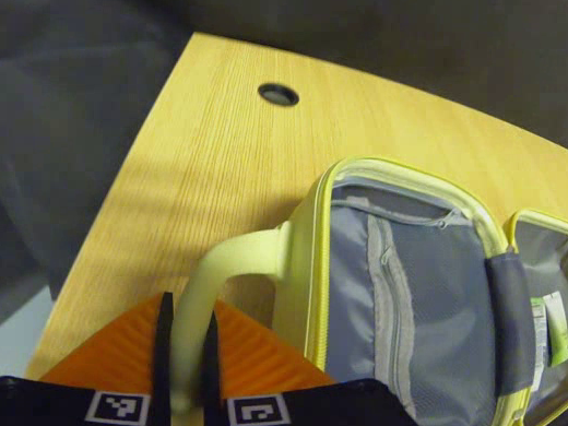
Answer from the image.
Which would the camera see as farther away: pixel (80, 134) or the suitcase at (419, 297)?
Pixel (80, 134)
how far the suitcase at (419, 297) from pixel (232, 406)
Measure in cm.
24.0 centimeters
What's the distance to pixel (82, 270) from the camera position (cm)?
24.5 centimeters
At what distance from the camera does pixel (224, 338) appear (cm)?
12.1 centimeters
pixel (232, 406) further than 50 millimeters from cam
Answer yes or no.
Yes
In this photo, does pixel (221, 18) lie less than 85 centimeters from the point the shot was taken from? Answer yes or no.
Yes
